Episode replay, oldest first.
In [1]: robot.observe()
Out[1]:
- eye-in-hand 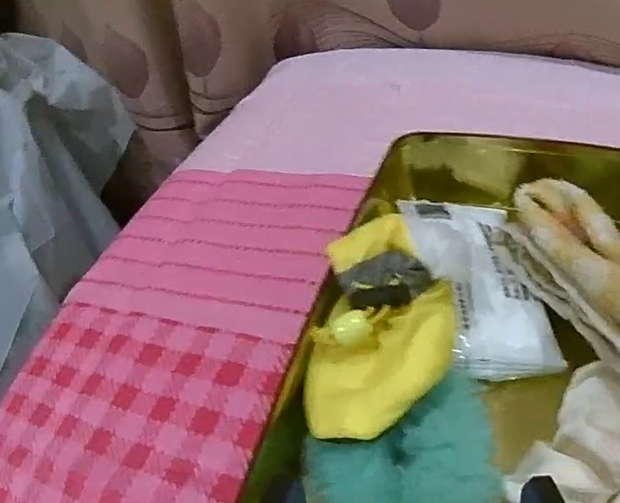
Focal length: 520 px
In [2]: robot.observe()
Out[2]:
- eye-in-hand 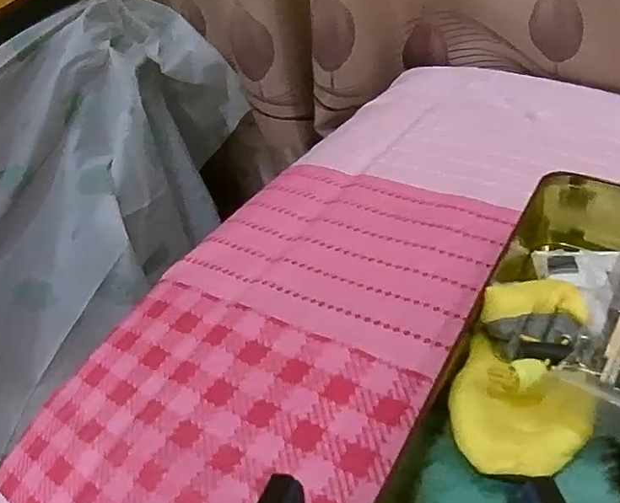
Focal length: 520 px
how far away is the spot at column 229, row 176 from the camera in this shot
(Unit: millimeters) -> I'd say 885 mm.
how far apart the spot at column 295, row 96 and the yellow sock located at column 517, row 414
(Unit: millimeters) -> Roughly 459 mm.
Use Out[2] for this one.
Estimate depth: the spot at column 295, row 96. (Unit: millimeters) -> Somewhere near 543 mm.
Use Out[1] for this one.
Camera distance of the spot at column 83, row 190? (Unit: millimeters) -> Depth: 768 mm.
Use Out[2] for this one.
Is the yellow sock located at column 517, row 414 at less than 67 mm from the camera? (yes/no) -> no
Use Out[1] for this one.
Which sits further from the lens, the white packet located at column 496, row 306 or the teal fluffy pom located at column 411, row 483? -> The white packet is deeper.
